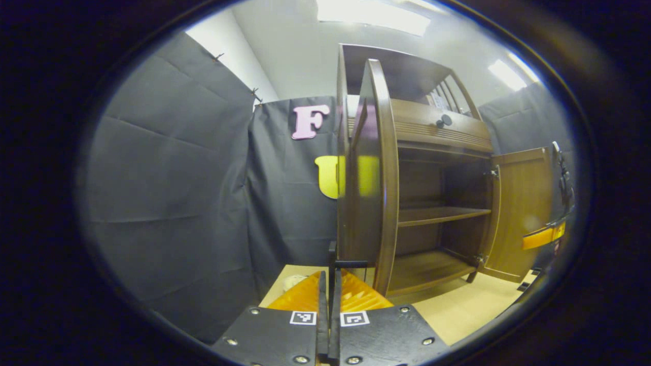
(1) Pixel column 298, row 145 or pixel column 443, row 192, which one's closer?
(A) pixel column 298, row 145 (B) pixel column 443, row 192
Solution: (B)
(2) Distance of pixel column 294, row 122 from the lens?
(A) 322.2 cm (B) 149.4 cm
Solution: (B)
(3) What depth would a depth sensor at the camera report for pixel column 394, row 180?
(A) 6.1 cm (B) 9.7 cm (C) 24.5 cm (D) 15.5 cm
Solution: (D)
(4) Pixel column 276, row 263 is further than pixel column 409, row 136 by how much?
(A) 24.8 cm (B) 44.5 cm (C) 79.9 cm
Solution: (C)
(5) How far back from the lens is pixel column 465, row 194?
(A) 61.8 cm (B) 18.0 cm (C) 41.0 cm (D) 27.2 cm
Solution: (A)
